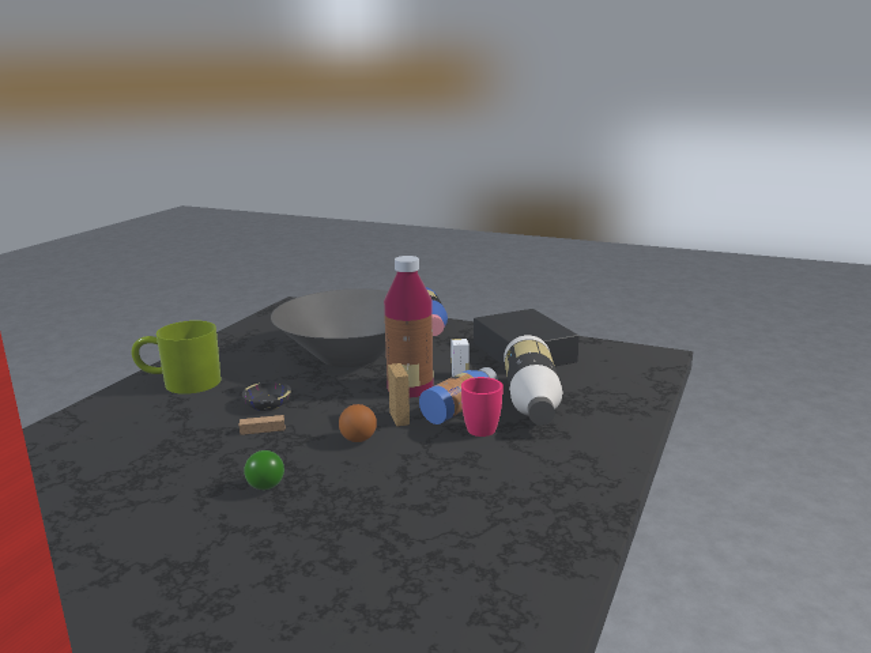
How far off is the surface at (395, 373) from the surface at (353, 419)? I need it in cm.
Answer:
Approximately 7.9 centimetres.
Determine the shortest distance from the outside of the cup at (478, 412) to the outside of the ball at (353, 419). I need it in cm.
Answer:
Approximately 10.0 centimetres.
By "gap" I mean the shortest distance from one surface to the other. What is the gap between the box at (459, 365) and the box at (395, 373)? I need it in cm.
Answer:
Approximately 11.3 centimetres.
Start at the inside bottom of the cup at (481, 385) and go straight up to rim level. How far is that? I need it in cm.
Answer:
Approximately 5.1 centimetres.
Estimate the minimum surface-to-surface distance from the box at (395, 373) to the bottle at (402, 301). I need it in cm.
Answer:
Approximately 3.9 centimetres.
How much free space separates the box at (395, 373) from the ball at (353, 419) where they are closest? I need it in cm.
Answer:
Approximately 3.1 centimetres.
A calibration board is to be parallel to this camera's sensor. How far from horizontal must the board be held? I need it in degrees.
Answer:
Approximately 70°.
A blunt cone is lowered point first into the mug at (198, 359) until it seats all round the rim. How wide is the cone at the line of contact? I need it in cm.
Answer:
Approximately 7.1 centimetres.
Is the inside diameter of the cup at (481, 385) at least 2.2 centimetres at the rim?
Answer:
Yes.
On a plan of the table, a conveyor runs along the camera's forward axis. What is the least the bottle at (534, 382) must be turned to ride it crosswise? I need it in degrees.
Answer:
Approximately 89°.
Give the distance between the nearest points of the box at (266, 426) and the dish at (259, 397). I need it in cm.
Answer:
Approximately 3.3 centimetres.
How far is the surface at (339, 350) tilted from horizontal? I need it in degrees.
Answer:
Approximately 46°.
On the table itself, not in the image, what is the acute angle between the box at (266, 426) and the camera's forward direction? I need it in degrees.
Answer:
Approximately 79°.
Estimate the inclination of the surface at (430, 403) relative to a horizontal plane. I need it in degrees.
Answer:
Approximately 90°.
